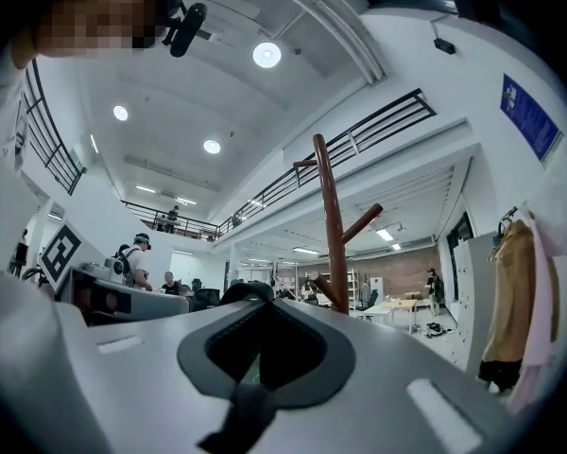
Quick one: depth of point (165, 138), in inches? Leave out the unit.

158.9

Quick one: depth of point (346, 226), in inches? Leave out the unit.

139.5

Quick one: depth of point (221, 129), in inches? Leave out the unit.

163.6

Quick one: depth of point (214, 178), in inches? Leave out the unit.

249.4

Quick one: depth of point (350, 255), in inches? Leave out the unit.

253.0

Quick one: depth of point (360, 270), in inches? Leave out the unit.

237.9

